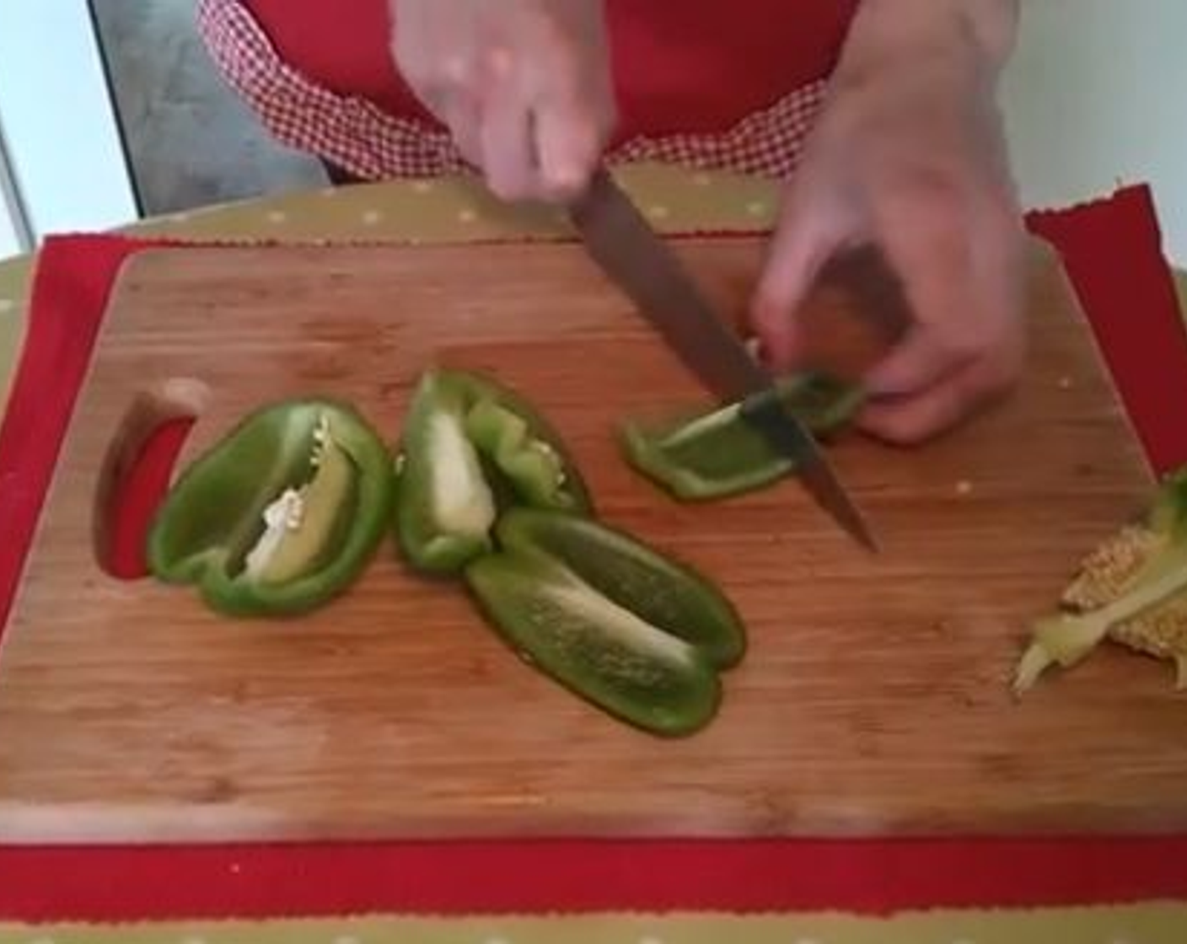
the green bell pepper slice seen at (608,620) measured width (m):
0.06
